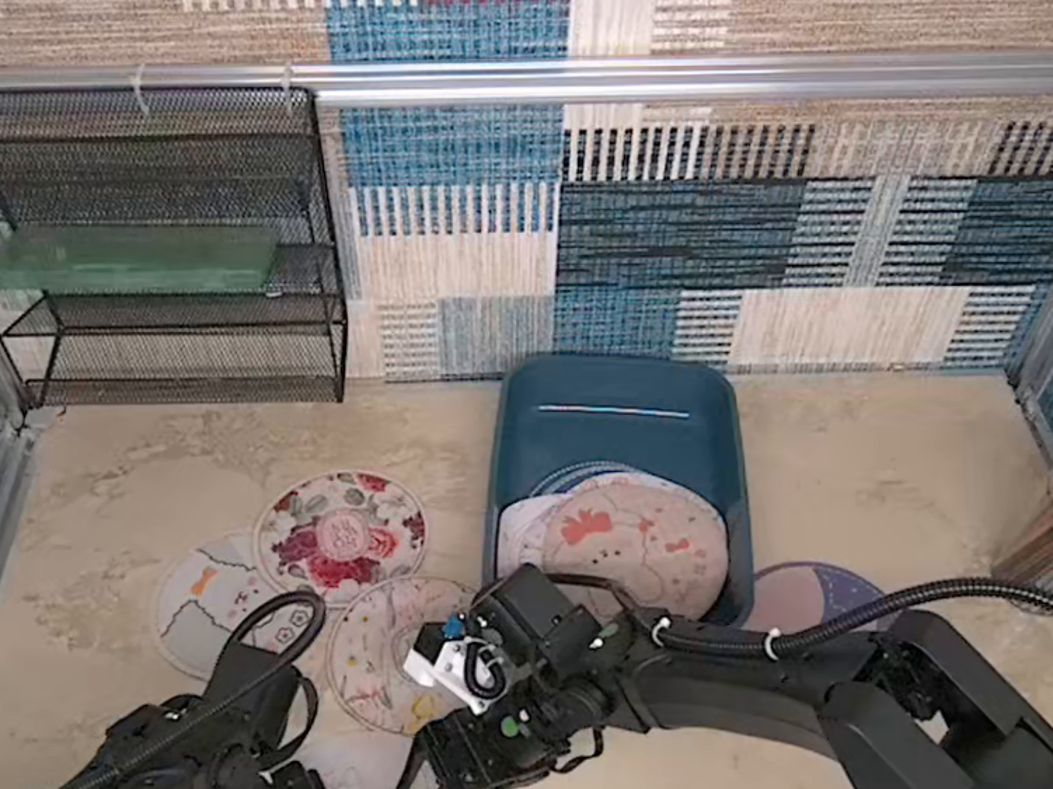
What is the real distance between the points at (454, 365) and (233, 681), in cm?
59.6
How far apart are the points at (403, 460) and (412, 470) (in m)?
0.025
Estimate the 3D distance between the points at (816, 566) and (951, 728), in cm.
50.9
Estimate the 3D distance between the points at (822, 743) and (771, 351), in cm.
78.6
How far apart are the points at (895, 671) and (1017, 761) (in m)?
0.073
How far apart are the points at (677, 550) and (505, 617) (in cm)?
31.3
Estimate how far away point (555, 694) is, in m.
0.746
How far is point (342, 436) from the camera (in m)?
1.186
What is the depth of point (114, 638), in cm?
103.6
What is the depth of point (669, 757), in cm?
94.3
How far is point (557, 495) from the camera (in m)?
1.118
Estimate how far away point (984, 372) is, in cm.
126.4
